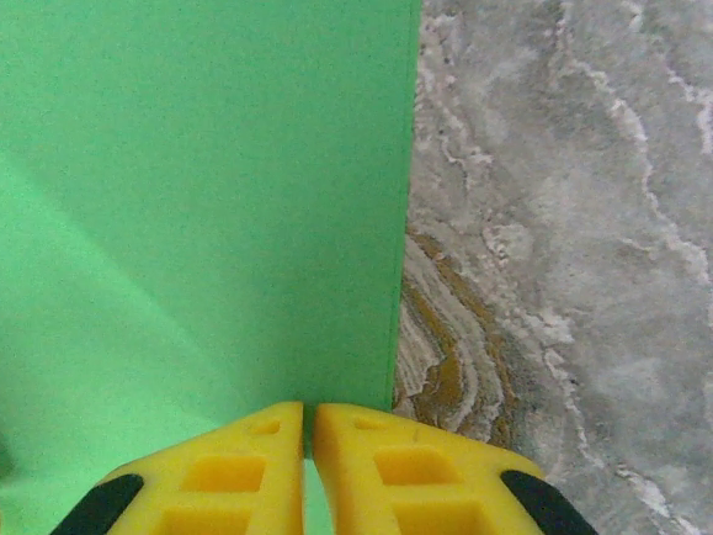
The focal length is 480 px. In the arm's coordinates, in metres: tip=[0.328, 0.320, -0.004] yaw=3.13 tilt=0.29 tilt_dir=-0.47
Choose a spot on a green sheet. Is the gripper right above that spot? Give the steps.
Green sheet: at (169, 127)
Going straight down, the gripper lands at: (325, 421)
Gap right in the image: about -0.024 m
Gap up in the image: about 0.056 m
Image right, in the arm's axes = (cos(yaw), sin(yaw)) = (cos(3.13), sin(3.13)) = (-1.000, 0.012)
Image up, in the arm's axes = (-sin(yaw), cos(yaw)) = (-0.012, -1.000)
Move = gap right * image right + gap up * image up = -0.024 * (-1.000, 0.012) + 0.056 * (-0.012, -1.000) = (0.023, -0.056) m
New position = tip + move = (0.328, 0.320) + (0.023, -0.056) = (0.351, 0.264) m
Length of the move = sqrt(0.023^2 + (-0.056)^2) = 0.061 m
Lined up (within 0.02 m)? 0.061 >= 0.02, so no
